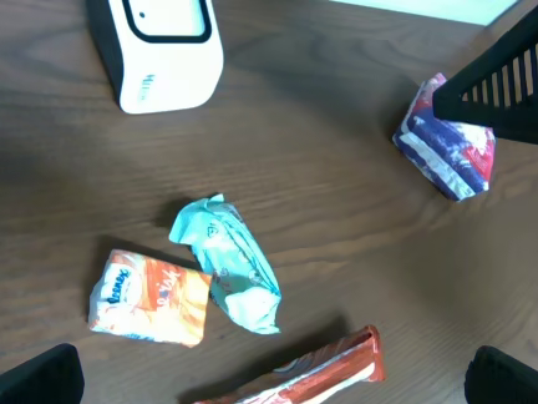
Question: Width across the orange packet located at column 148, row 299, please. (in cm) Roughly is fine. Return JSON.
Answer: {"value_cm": 7}

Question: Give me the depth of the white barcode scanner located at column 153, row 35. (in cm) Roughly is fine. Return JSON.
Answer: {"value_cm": 31}

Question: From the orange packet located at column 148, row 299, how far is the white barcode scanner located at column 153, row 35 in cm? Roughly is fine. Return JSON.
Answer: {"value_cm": 20}

